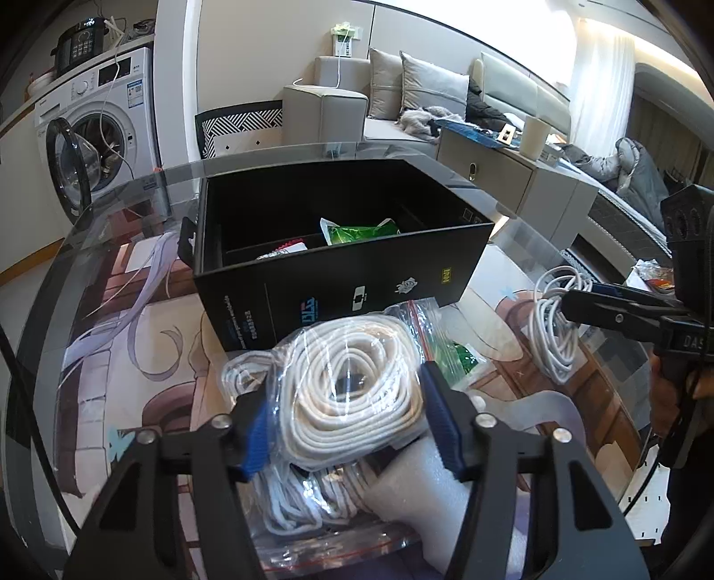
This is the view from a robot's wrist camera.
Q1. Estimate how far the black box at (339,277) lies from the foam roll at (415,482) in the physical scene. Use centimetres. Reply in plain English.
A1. I'd say 9.8 centimetres.

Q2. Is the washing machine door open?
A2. Yes, the washing machine's round door is swung open.

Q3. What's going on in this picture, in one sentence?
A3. A gripper holds a plastic bag with a coiled white cable in front of an open box on a glass-edged table, with a room in the background.

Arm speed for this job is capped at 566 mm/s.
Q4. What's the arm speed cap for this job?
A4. The arm speed cap is 566 mm/s.

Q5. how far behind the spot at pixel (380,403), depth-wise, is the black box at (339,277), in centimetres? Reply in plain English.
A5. About 3.6 centimetres.

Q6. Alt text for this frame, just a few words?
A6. Gripper holding a bagged white cable

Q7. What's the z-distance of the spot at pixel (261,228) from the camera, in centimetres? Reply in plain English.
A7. Roughly 21.7 centimetres from the viewpoint.

